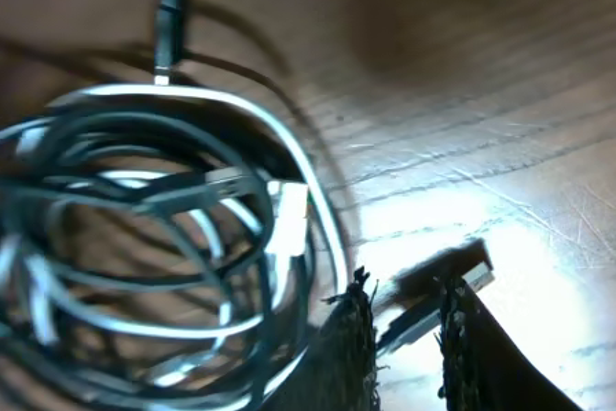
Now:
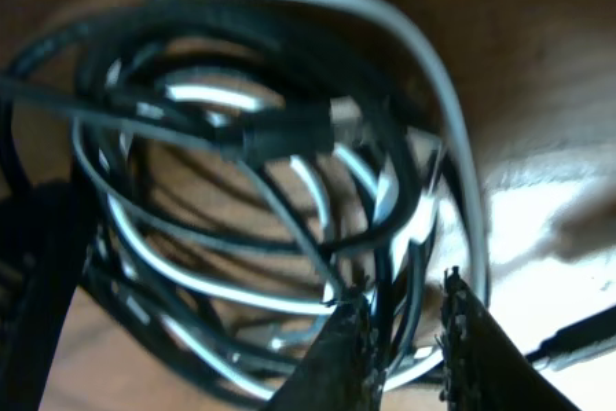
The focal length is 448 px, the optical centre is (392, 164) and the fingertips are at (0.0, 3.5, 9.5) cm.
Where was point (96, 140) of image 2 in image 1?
[32, 211]
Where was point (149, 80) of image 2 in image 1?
[75, 162]
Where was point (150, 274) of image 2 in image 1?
[66, 324]
